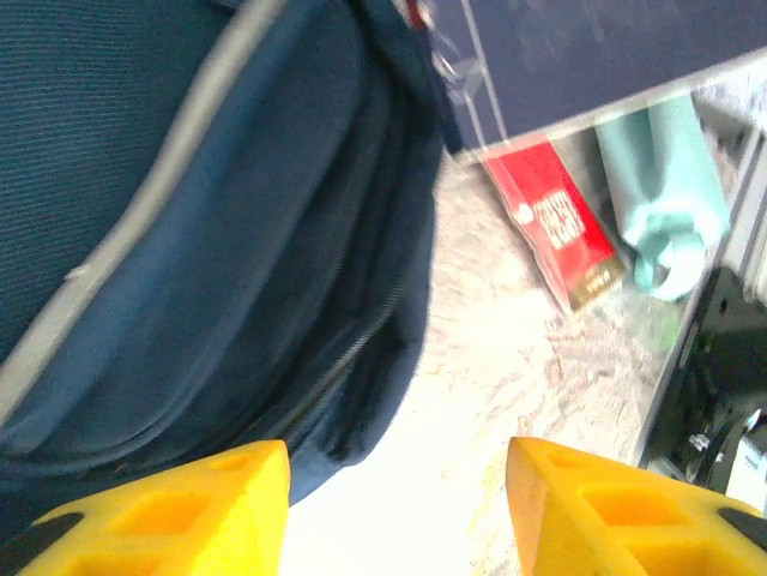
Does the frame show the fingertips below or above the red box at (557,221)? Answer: below
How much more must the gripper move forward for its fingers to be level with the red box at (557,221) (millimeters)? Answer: 257 millimetres
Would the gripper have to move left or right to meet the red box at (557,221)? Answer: right
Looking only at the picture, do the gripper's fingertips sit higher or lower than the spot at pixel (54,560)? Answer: higher
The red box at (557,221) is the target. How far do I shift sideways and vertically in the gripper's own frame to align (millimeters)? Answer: right: 116 millimetres / down: 30 millimetres
